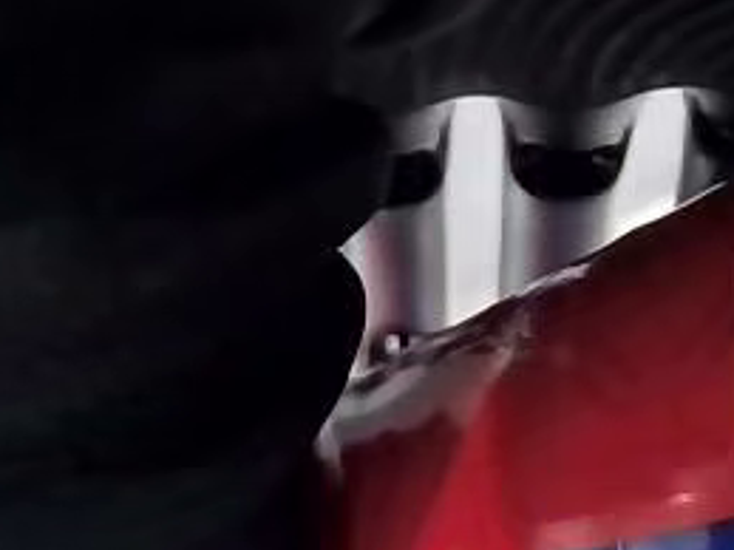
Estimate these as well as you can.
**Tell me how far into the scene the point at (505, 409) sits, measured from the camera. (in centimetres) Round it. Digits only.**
7

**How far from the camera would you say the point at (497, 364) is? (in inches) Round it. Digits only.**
3

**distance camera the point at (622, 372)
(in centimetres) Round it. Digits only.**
6

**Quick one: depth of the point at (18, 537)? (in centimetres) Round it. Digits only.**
6

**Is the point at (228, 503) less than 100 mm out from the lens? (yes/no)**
Yes.

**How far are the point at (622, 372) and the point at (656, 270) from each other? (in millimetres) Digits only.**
8

